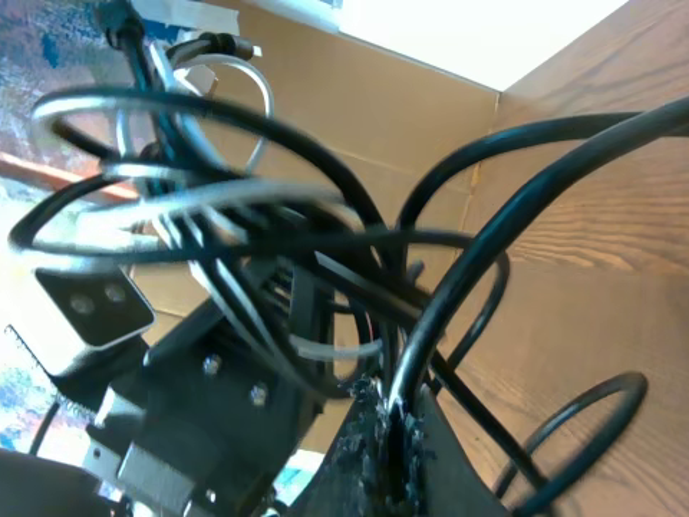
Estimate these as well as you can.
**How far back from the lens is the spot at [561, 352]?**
50.3 centimeters.

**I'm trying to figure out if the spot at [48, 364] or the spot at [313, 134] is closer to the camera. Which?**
The spot at [48, 364].

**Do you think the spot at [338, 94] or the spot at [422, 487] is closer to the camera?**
The spot at [422, 487].

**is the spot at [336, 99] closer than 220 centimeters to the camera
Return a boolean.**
True

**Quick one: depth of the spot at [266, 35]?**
89.3 centimeters.

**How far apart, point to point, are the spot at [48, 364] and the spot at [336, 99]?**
80.0 centimeters.

